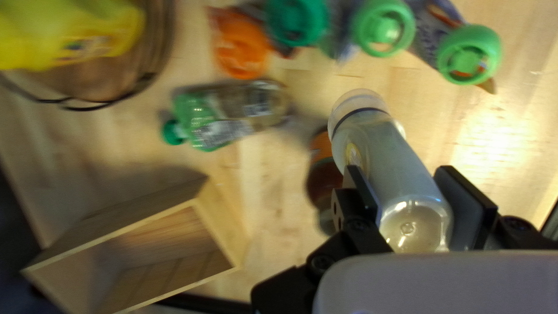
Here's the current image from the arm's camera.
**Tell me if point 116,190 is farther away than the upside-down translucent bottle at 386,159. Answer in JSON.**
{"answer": true}

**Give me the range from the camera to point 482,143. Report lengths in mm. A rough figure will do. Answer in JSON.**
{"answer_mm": 338}

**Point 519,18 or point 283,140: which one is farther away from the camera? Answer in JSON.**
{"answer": "point 283,140"}

